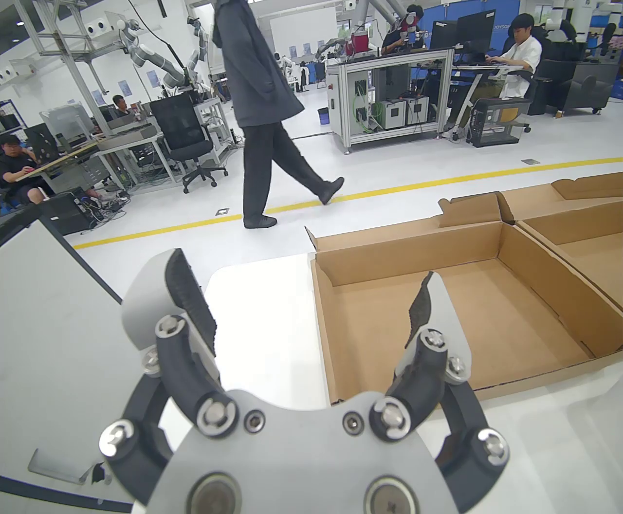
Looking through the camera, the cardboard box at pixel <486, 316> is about 31.1 cm away.
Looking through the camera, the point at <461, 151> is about 246.0 cm away.
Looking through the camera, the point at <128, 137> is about 303.0 cm away.
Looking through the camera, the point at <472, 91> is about 242.1 cm away.
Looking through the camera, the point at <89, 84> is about 361.0 cm away.
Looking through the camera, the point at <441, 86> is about 256.1 cm away.
